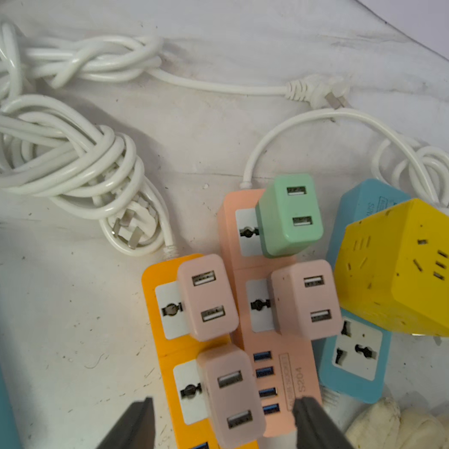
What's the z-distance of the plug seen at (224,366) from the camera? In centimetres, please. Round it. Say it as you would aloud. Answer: fifteen centimetres
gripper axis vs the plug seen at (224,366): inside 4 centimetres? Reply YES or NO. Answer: YES
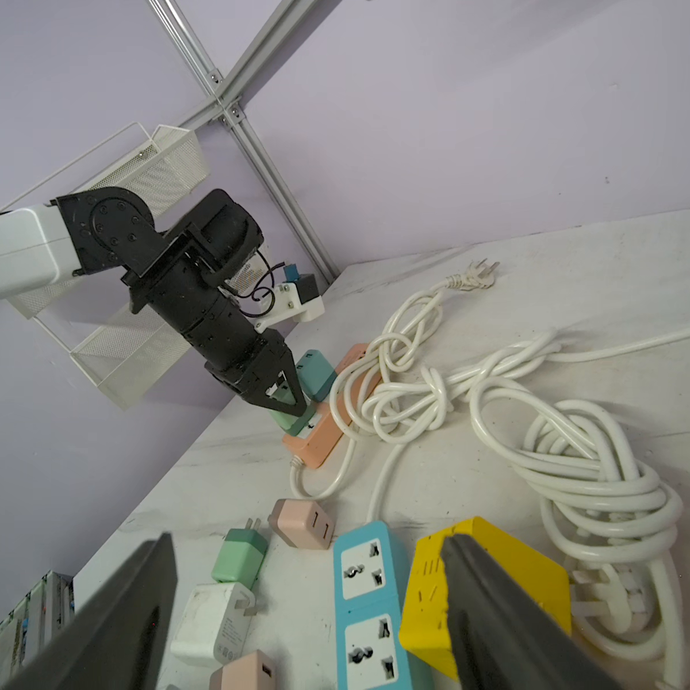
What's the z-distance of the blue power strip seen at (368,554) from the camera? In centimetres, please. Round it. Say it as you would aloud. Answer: twenty-nine centimetres
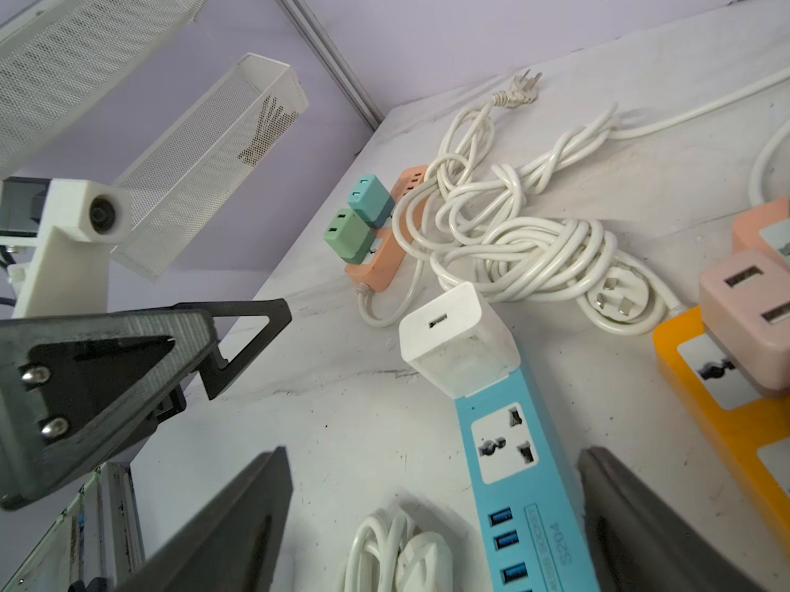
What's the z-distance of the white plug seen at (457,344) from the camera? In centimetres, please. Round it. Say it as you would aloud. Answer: twenty centimetres
